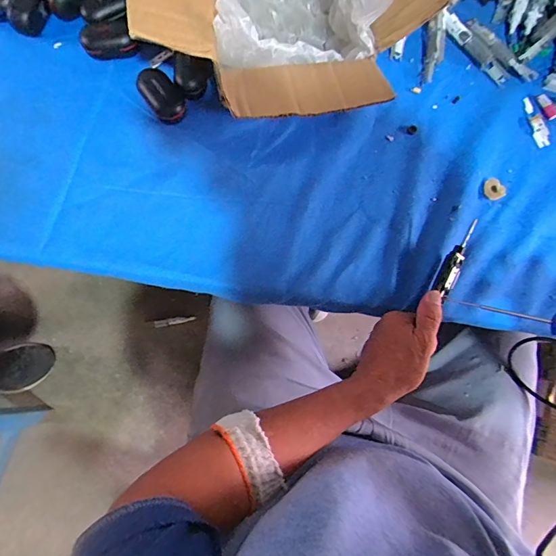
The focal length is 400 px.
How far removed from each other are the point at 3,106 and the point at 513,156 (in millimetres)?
596

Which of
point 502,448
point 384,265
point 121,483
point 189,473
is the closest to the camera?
point 189,473

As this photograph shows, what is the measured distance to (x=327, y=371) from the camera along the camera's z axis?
1.772ft

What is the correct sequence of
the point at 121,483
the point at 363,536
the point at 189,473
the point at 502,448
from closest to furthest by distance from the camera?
1. the point at 363,536
2. the point at 189,473
3. the point at 502,448
4. the point at 121,483

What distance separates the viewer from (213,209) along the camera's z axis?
0.448m

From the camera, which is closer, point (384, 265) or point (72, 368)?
point (384, 265)

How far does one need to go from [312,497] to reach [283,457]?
5.5 centimetres

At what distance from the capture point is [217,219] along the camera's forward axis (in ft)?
1.463

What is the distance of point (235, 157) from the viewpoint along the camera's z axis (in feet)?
1.493

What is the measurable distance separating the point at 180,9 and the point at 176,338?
78.7 centimetres

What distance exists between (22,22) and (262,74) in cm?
31.8

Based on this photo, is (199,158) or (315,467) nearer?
(315,467)

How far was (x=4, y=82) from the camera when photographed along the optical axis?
476 mm

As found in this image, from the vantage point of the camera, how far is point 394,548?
0.977 ft

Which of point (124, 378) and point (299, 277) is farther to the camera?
point (124, 378)

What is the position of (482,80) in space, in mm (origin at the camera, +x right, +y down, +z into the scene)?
(247, -239, 484)

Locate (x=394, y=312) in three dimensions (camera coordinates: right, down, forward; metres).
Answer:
(0.125, 0.037, 0.432)

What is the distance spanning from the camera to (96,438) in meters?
0.984

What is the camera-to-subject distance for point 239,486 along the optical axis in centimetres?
31.6

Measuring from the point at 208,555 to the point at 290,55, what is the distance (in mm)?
399

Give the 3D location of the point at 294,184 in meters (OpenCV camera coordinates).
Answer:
(0.019, -0.105, 0.451)

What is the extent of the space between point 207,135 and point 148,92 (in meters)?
0.078

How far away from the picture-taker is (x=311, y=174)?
1.489 ft
